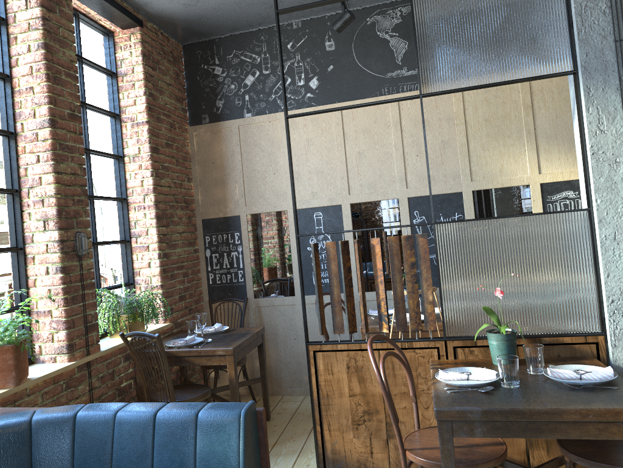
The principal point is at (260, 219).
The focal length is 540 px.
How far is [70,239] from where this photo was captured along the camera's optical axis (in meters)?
3.20

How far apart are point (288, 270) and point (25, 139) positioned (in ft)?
8.13

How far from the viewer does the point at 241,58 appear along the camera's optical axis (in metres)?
4.93

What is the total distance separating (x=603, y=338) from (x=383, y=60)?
286cm

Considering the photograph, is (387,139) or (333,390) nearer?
(333,390)

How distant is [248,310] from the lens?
4887 millimetres

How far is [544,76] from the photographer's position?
261cm

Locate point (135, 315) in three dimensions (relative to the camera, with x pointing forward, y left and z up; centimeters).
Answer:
(379, 88, -68)

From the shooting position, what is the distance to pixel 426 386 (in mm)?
2767

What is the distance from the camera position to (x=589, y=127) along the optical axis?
8.28 ft

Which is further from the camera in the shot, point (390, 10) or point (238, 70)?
point (238, 70)

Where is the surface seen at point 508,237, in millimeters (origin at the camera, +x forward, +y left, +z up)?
(2684, -1243, -86)

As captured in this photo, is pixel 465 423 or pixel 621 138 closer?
pixel 465 423

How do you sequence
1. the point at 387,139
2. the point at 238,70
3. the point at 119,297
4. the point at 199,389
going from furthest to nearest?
the point at 238,70 → the point at 387,139 → the point at 119,297 → the point at 199,389

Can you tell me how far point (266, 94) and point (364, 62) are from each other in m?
0.90

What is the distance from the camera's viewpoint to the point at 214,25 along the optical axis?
4721 mm

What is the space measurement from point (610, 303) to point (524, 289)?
0.36 metres

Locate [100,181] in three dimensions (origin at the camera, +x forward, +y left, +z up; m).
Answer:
(4.07, 1.22, 0.29)

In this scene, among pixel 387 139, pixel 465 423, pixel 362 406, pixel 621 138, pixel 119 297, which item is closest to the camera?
pixel 465 423

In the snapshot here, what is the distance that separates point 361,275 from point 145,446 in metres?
1.42

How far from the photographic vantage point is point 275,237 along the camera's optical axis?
482 cm

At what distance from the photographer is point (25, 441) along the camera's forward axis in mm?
2046

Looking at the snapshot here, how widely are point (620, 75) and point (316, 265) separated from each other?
1.71 meters
